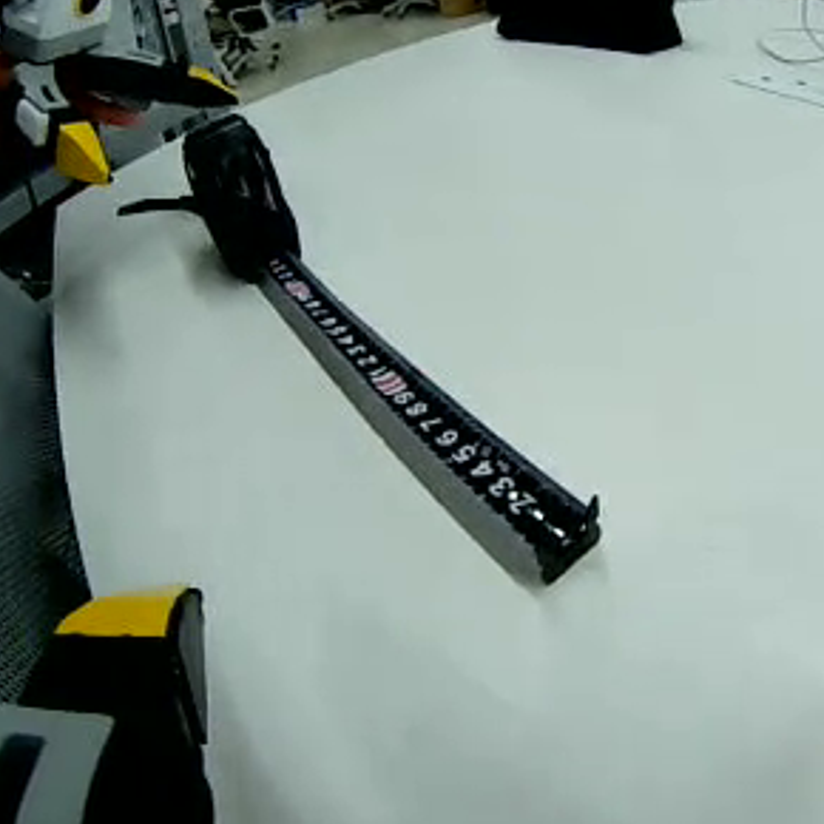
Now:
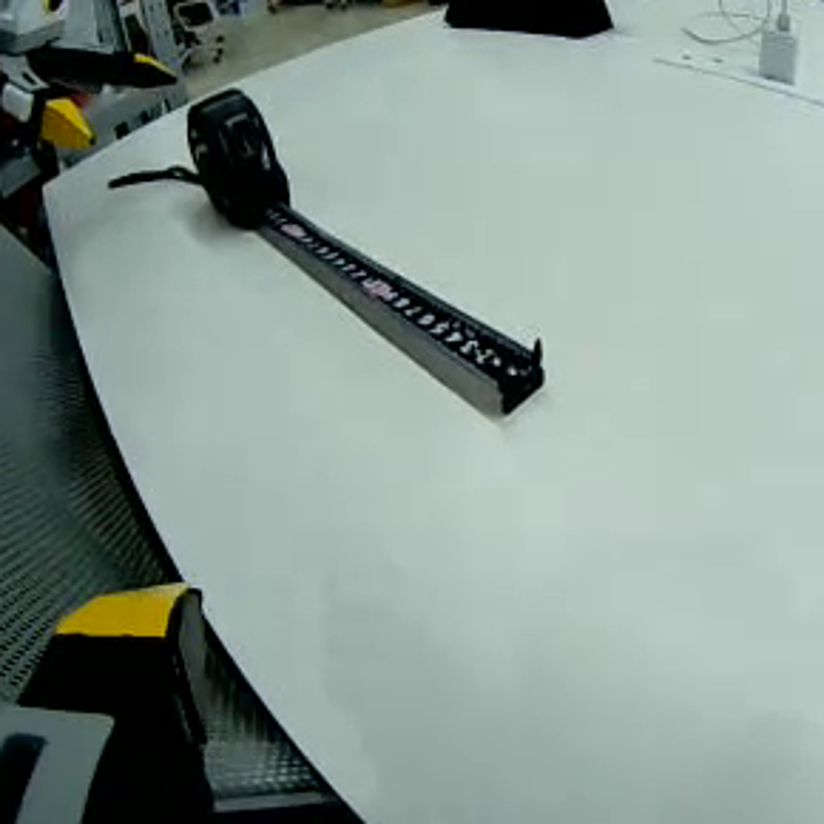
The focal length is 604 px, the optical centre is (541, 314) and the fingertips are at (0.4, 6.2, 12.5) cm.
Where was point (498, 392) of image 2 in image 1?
[536, 560]
